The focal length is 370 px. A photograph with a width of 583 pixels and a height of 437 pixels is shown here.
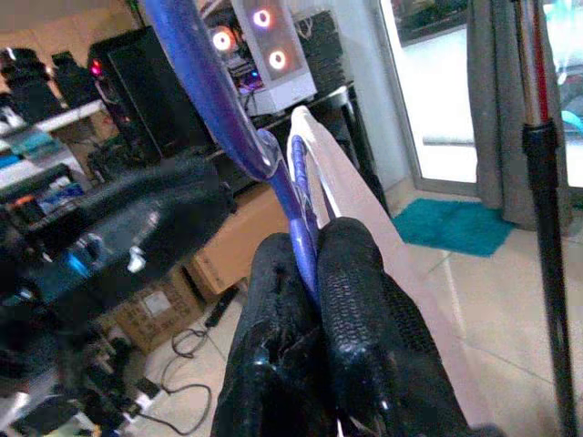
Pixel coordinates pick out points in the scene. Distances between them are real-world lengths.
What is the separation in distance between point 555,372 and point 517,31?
1.636ft

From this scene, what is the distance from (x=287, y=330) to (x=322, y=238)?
0.082 feet

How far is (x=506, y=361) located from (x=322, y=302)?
108.8 centimetres

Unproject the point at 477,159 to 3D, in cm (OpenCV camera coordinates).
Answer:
(62.9, -19.8, 127.7)

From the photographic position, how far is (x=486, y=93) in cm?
113.4

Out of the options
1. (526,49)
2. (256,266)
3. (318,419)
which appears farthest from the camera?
(526,49)

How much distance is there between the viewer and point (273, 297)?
6.8cm

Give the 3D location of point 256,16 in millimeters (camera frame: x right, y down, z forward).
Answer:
(-135, -669, 1221)

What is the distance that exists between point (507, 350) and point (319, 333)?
3.622ft

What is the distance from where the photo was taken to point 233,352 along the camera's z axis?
6.3 cm

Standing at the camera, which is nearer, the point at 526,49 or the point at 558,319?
the point at 526,49

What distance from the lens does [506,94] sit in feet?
3.58

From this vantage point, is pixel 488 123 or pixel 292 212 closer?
pixel 292 212

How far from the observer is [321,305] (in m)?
0.07

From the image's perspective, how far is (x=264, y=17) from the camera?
4.046ft

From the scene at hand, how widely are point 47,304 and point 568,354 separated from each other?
0.67m

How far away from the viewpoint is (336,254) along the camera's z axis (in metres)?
0.07

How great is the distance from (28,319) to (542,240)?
1.721 feet

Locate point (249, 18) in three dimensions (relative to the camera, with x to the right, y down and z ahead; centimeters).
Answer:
(-15.8, -65.9, 121.2)

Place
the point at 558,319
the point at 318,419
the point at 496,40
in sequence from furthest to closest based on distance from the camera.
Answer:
the point at 496,40 → the point at 558,319 → the point at 318,419

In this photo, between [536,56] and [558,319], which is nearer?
[536,56]

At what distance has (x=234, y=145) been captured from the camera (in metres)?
0.06

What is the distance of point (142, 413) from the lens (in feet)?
4.03
